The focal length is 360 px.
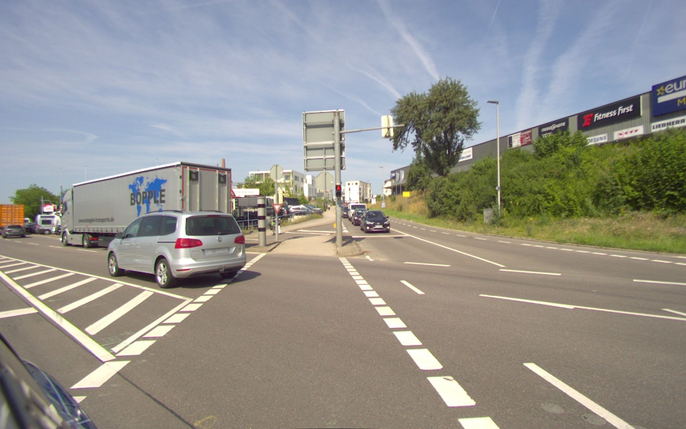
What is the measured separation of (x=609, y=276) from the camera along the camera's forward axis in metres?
8.79

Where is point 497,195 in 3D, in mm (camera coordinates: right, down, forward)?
(11490, -1249, 25693)

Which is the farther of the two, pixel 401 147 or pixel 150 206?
pixel 401 147

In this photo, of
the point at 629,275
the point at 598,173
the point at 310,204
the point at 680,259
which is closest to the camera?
the point at 629,275

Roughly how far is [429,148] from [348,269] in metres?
36.9

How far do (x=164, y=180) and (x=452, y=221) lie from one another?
2313cm

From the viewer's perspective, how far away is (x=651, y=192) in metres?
18.8

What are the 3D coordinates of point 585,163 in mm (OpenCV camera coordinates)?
(17014, -3349, 24493)

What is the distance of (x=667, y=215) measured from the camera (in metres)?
18.5

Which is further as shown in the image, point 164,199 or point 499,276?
point 164,199

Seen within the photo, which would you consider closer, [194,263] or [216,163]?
[194,263]

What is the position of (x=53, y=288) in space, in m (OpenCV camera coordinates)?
(-6.49, 1.66, 8.14)

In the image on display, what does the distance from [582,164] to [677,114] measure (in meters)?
19.3

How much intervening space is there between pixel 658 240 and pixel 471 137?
94.7ft

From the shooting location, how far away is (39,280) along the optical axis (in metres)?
9.37

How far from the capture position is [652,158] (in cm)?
1920

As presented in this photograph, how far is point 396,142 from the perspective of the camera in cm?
4441

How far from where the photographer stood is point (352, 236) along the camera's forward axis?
23591 millimetres

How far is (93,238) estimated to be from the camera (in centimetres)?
2119

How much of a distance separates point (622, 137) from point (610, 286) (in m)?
39.2

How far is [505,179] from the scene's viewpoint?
1032 inches

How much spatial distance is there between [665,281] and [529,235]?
1259 centimetres

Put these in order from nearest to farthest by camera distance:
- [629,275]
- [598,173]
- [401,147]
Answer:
[629,275], [598,173], [401,147]
